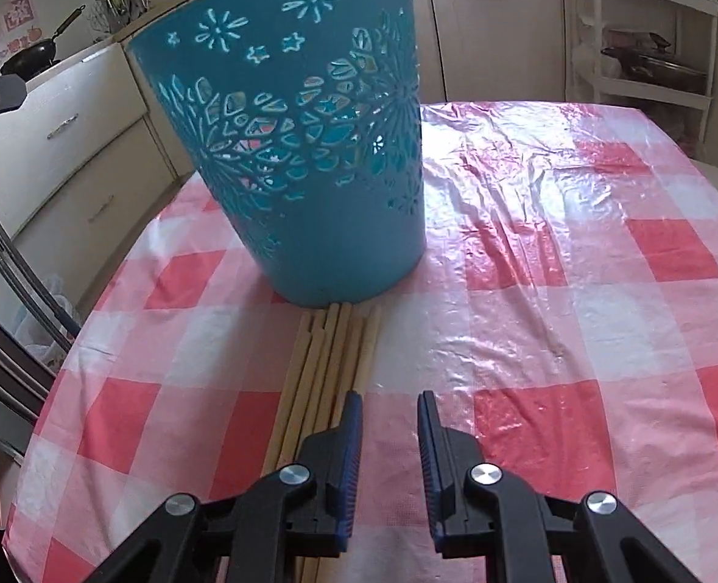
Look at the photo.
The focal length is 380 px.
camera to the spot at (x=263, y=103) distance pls approx. 4.5 inches
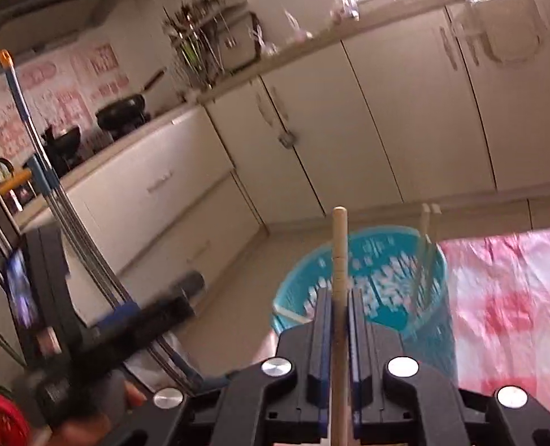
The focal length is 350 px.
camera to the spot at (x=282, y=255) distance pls approx. 61.5 inches
